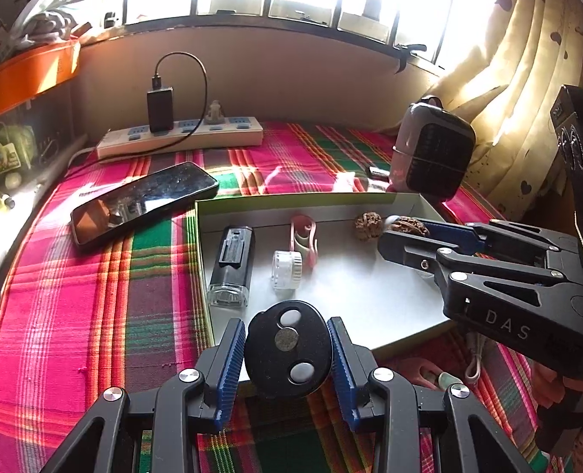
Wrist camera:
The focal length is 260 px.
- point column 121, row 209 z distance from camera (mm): 217
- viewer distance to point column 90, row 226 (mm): 194
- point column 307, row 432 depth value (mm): 120
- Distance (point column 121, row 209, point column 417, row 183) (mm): 351
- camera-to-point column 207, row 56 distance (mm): 391
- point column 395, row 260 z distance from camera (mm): 147
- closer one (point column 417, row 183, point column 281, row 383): point column 281, row 383
